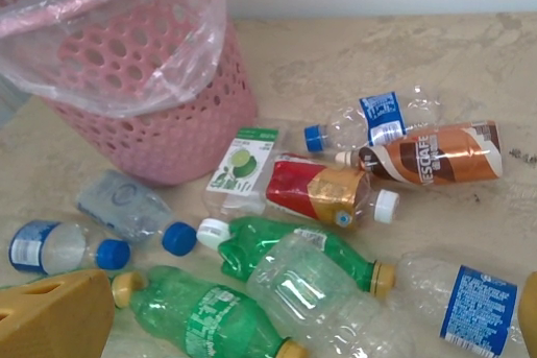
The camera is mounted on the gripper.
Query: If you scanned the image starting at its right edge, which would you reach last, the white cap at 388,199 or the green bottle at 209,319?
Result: the green bottle
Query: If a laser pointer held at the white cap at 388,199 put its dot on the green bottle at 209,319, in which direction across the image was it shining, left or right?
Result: left
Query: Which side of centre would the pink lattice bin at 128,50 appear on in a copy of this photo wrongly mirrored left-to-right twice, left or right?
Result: left
